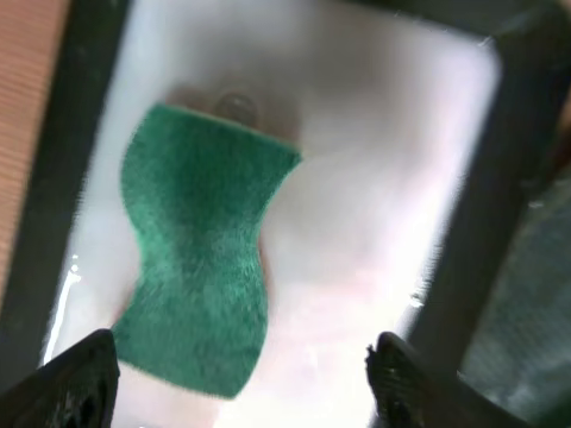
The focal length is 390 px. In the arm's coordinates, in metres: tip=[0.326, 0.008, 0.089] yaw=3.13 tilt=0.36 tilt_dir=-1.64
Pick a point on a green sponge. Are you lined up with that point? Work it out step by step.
Green sponge: at (206, 168)
Going straight down, the gripper lands at: (238, 276)
Error right in the picture ~ -0.013 m
Error up in the picture ~ 0.046 m
Picture right, in the arm's axes = (cos(yaw), sin(yaw)) = (cos(3.13), sin(3.13)) = (-1.000, 0.012)
Picture up, in the arm's axes = (-sin(yaw), cos(yaw)) = (-0.012, -1.000)
Move = error right * picture right + error up * picture up = -0.013 * (-1.000, 0.012) + 0.046 * (-0.012, -1.000) = (0.012, -0.046) m
Goal = tip + move = (0.326, 0.008) + (0.012, -0.046) = (0.338, -0.038) m
Length of the move = sqrt(0.012**2 + (-0.046)**2) = 0.048 m
Lined up (within 0.02 m)? 0.048 >= 0.02, so no
